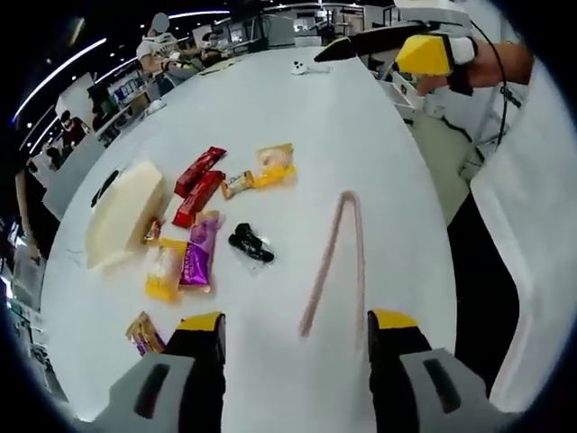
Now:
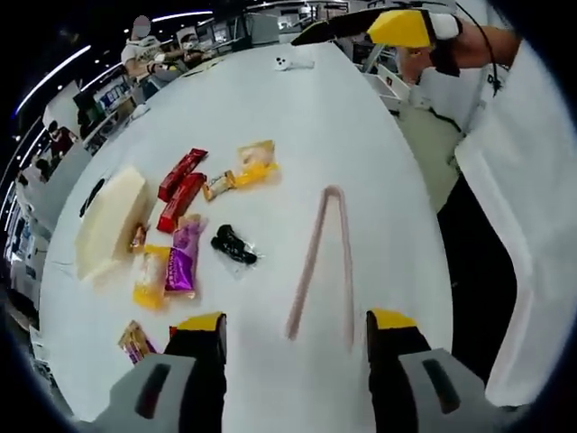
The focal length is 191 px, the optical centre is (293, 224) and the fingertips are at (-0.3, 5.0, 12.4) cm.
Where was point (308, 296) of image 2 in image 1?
[322, 295]
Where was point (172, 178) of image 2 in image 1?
[190, 174]
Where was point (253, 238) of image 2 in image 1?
[270, 237]
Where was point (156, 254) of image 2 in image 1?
[172, 248]
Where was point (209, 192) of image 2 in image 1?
[228, 190]
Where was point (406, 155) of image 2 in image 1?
[419, 164]
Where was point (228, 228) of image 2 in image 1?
[246, 227]
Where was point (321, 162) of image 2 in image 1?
[336, 166]
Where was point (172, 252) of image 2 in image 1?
[189, 246]
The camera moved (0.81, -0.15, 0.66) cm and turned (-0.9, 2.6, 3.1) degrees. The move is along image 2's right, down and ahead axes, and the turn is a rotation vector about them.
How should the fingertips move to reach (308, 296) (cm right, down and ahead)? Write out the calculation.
In image 1: (322, 295)
Lens distortion: small
With the camera's turn undone = (322, 295) rotated by (0.9, -2.6, -3.1) degrees = (317, 290)
Disparity in x = 317 − 308 = 9 px, too small to triangulate
Estimated depth ≈ 14.6 cm
Right of the camera ≈ 1.2 cm
Down from the camera ≈ 5.8 cm
Offset = (right, down, depth) − fingertips = (1.2, 5.8, 14.6) − (-0.3, 5.0, 12.4) = (1.5, 0.8, 2.2) cm
If I closed now, would that point be between the fingertips? no
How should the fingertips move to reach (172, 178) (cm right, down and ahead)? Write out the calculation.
In image 1: (190, 174)
Lens distortion: too large to triangulate
Estimated depth ≈ 22.3 cm
Right of the camera ≈ -16.9 cm
Down from the camera ≈ -6.5 cm
Offset = (right, down, depth) − fingertips = (-16.9, -6.5, 22.3) − (-0.3, 5.0, 12.4) = (-16.6, -11.5, 9.9) cm
If I closed now, would that point be between the fingertips? no
